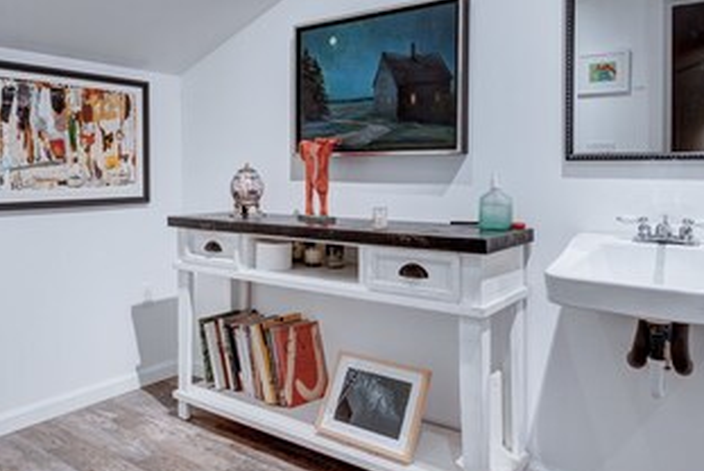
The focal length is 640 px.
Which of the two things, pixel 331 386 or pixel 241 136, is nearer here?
pixel 331 386

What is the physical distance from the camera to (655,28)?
198 centimetres

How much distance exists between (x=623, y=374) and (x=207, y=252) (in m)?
1.55

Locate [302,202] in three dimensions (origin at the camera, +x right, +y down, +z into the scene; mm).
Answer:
(-229, -149, 2773)

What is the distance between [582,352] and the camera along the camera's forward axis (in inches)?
86.7

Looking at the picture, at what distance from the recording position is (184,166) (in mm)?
3203

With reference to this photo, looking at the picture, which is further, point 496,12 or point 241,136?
point 241,136

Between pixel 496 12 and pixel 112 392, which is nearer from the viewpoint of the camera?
pixel 496 12

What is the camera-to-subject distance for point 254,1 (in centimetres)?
266

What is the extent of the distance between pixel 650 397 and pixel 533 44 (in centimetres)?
118

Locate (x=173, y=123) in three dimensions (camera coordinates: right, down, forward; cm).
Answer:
(-92, -57, 314)

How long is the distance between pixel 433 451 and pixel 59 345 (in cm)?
161

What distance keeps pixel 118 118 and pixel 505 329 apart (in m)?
1.89

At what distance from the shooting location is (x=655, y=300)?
65.0 inches

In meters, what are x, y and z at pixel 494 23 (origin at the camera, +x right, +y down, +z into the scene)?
(0.49, -0.74, 2.24)

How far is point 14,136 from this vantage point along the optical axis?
2.43 m

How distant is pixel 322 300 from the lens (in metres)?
2.77

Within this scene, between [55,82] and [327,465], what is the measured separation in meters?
1.88

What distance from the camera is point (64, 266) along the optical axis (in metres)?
2.70

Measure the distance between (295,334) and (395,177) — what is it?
75 cm

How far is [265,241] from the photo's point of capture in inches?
95.2
